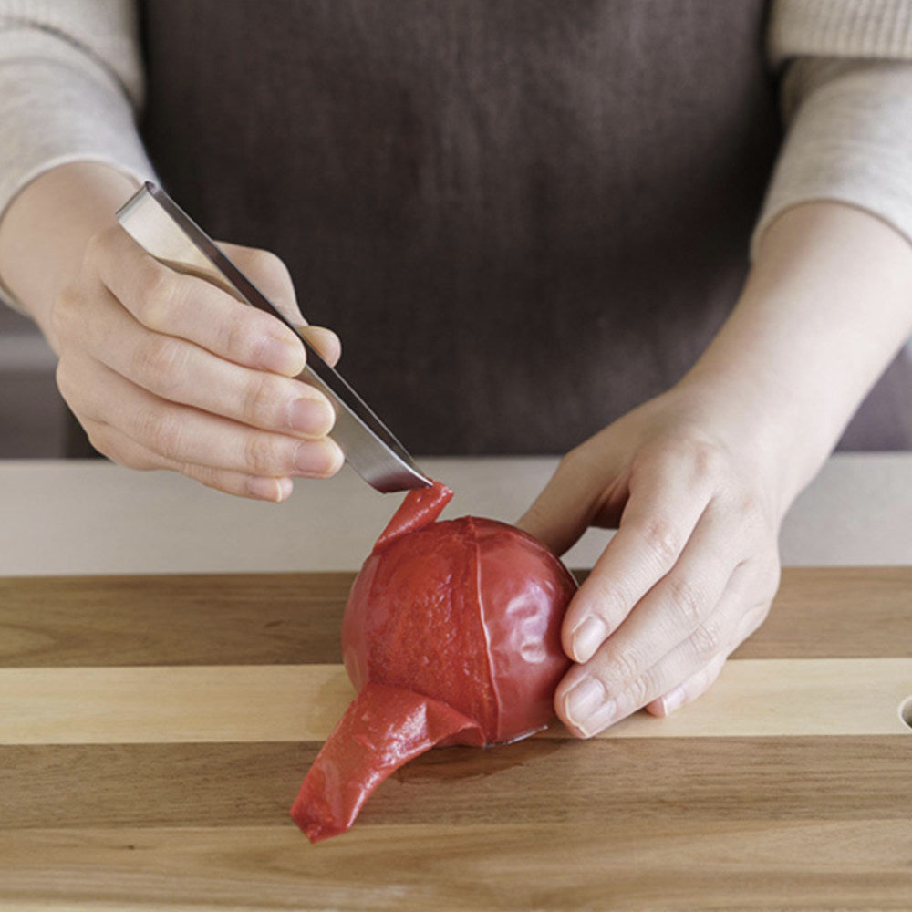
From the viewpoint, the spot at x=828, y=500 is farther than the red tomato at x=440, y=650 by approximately 176mm.
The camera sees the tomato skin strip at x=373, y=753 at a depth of 468mm.
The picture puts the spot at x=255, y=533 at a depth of 637mm.
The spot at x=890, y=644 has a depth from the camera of 545mm.
